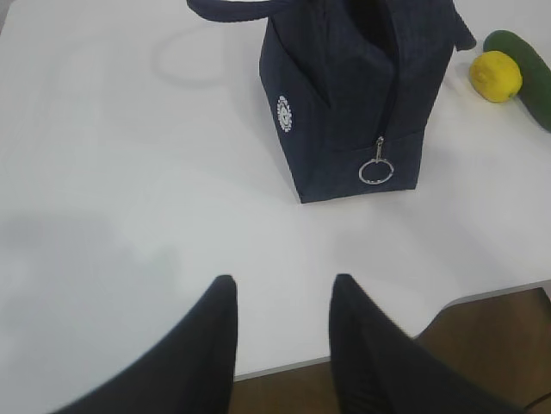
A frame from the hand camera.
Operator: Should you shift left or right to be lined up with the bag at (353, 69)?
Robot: The bag at (353, 69)? right.
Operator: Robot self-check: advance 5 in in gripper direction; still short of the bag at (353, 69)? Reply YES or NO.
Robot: YES
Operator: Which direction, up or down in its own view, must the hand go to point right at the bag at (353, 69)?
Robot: Go up to aim at the bag at (353, 69).
